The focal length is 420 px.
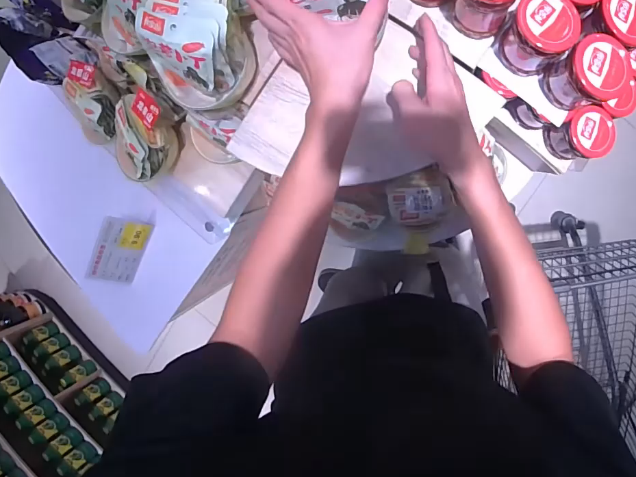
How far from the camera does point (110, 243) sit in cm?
73.3

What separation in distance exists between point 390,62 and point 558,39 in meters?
0.196

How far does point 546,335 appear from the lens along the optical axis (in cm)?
36.3

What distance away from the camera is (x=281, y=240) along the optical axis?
0.374 m

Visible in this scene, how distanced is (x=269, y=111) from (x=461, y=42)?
0.246 m

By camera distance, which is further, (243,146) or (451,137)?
(243,146)

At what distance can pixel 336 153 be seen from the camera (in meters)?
0.367

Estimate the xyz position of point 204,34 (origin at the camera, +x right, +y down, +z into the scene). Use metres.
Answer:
(-0.111, -0.195, 0.364)

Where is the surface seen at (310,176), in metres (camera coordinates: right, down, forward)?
(-0.006, -0.054, 0.367)

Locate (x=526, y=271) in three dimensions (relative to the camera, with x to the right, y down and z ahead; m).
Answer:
(0.196, 0.034, 0.366)

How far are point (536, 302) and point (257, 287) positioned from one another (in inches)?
10.35

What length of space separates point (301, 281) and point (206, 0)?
28.9cm

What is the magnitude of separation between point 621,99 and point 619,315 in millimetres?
662

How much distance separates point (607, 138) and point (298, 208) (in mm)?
382

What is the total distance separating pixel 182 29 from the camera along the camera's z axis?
36.9cm

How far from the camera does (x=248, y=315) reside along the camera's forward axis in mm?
376

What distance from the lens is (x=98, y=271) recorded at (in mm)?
750

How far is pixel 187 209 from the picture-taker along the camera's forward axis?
74.0 cm

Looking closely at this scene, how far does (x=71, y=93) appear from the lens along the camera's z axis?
1.913 feet
